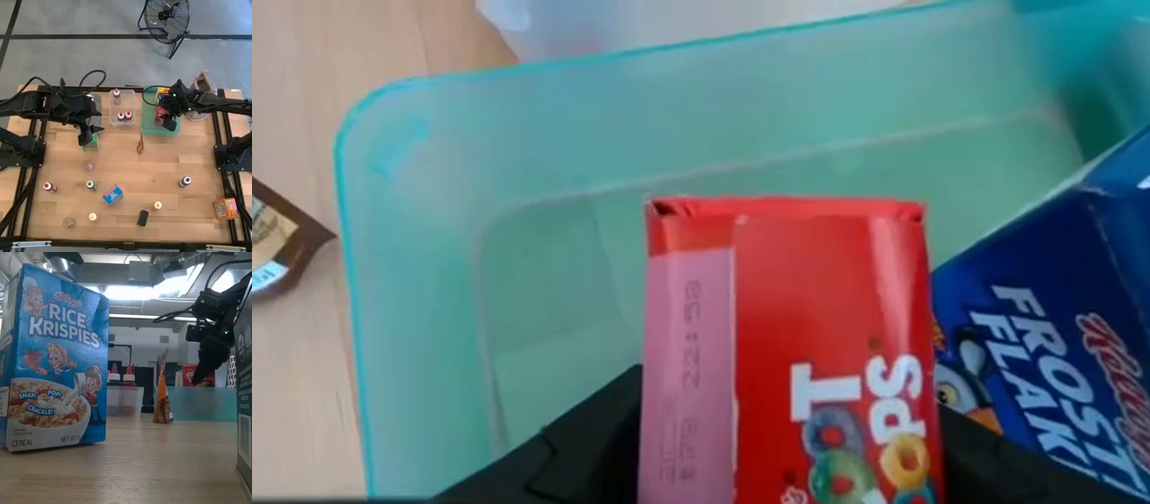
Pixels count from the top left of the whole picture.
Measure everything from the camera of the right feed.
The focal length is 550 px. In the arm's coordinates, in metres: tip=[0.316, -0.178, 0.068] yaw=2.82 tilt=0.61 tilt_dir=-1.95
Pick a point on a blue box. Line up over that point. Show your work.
Blue box: pixel (1079, 319)
Where the gripper would land: (757, 390)
Error right in the image ≈ 0.048 m
Error up in the image ≈ 0.010 m
Image right, in the arm's axes = (cos(yaw), sin(yaw)) = (cos(2.82), sin(2.82)) = (-0.949, 0.316)
Image up, in the arm's axes = (-sin(yaw), cos(yaw)) = (-0.316, -0.949)
Move = error right × image right + error up × image up = 0.048 × (-0.949, 0.316) + 0.010 × (-0.316, -0.949) = (-0.049, 0.006) m
Target = tip + move = (0.316, -0.178) + (-0.049, 0.006) = (0.267, -0.172) m
Length of the move = √((-0.049)² + 0.006²) = 0.049 m
Lined up already (within 0.02 m)? 0.049 ≥ 0.02, so no
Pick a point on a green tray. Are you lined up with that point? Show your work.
Green tray: pixel (422, 252)
Where the gripper would land: (757, 390)
Error right in the image ≈ -0.094 m
Error up in the image ≈ 0.045 m
Image right, in the arm's axes = (cos(yaw), sin(yaw)) = (cos(2.82), sin(2.82)) = (-0.949, 0.316)
Image up, in the arm's axes = (-sin(yaw), cos(yaw)) = (-0.316, -0.949)
Move = error right × image right + error up × image up = -0.094 × (-0.949, 0.316) + 0.045 × (-0.316, -0.949) = (0.075, -0.072) m
Target = tip + move = (0.316, -0.178) + (0.075, -0.072) = (0.391, -0.250) m
Length of the move = √(0.075² + (-0.072)²) = 0.104 m
Lined up (within 0.02 m)? 0.104 ≥ 0.02, so no
